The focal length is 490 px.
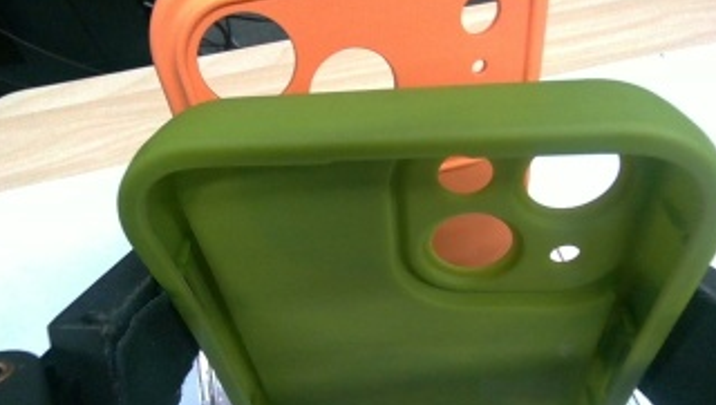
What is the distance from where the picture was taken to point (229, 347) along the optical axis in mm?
81

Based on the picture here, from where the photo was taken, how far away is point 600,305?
76 mm

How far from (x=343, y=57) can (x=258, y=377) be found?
10.42 inches

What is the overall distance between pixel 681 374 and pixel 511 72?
0.202 feet

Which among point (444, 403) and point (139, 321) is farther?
point (444, 403)

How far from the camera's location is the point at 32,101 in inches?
12.26

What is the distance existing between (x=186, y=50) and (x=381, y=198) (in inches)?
1.75

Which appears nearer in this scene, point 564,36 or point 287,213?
point 287,213

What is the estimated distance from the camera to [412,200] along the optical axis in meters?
0.068

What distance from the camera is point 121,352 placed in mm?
64

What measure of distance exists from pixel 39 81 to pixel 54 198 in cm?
109.8

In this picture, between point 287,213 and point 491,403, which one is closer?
point 287,213

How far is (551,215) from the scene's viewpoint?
0.227 feet

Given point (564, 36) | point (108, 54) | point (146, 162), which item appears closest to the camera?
point (146, 162)

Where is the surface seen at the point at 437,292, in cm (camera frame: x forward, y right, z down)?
(7.8, 1.3, 1.4)

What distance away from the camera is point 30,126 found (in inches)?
11.77

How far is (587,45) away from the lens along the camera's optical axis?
320 millimetres

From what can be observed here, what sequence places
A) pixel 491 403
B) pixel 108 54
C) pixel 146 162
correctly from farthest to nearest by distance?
pixel 108 54 → pixel 491 403 → pixel 146 162

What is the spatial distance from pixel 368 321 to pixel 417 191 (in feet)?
0.086

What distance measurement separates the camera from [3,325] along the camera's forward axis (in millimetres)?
207

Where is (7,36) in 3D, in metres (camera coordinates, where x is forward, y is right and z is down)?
(1.042, -0.747, -0.353)

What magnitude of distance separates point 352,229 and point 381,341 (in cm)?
2.5

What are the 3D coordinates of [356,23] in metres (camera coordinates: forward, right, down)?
(0.088, 0.000, -0.032)
